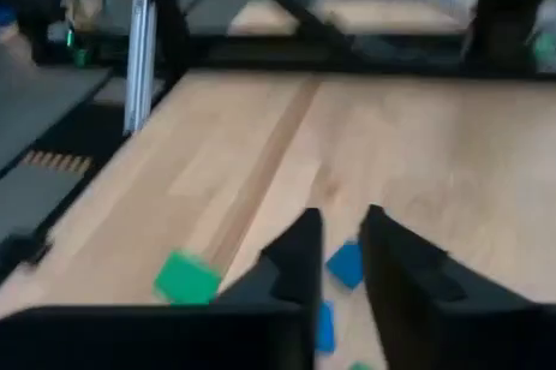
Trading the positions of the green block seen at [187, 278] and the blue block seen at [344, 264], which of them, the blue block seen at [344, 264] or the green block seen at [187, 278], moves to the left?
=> the blue block
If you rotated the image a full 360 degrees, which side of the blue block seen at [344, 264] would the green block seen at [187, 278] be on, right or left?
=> left
